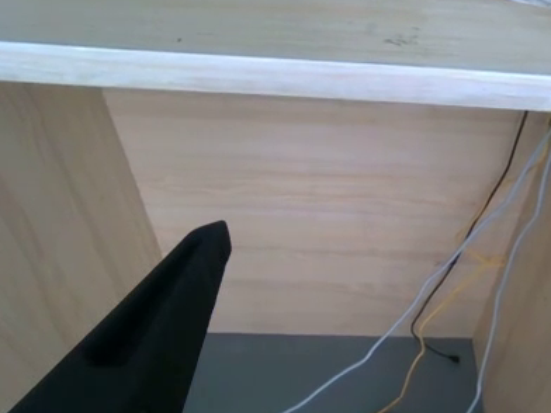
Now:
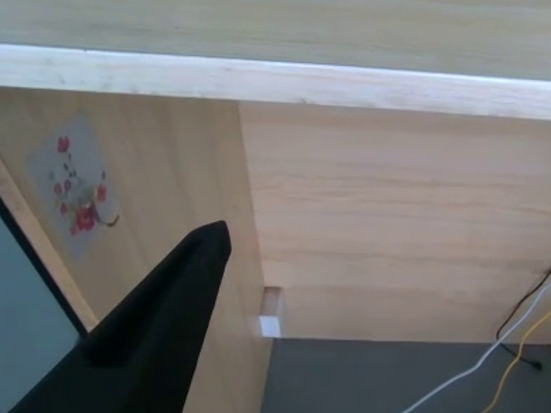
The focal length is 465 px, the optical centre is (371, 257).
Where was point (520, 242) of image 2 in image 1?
[414, 233]
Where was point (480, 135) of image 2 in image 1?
[344, 125]
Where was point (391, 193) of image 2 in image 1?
[272, 183]
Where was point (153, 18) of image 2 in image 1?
out of view
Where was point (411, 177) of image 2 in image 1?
[287, 168]
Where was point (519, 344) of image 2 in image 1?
[439, 338]
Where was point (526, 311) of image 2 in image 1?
[438, 304]
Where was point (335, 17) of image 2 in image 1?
out of view
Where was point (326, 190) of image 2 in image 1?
[207, 181]
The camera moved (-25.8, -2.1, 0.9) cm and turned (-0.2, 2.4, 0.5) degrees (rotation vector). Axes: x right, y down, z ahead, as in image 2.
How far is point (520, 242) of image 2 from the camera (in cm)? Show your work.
Same point in image 1: (414, 233)
Lens distortion: small
With the camera's turn undone = (414, 233) rotated by (0.2, -2.4, -0.5) degrees = (394, 231)
Parallax in x = 394 − 520 = -126 px
Pixels from centre = 394 − 371 = 23 px
Depth = (focal length × move right − pixels from centre × move ahead) ÷ parallax = (465 × (-25.8) − 23 × 0.9) ÷ (-126) = (-11997 − 20.7) ÷ (-126) = -12017.7 ÷ (-126) = 95.4 cm
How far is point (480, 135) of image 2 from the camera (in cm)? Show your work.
Same point in image 1: (344, 125)
Lens distortion: small
With the camera's turn undone = (344, 125) rotated by (0.2, -2.4, -0.5) degrees = (323, 123)
Parallax in x = 323 − 480 = -157 px
Pixels from centre = 323 − 371 = -48 px
Depth = (focal length × move right − pixels from centre × move ahead) ÷ parallax = (465 × (-25.8) − (-48) × 0.9) ÷ (-157) = (-11997 − (-43.2)) ÷ (-157) = -11953.8 ÷ (-157) = 76.1 cm
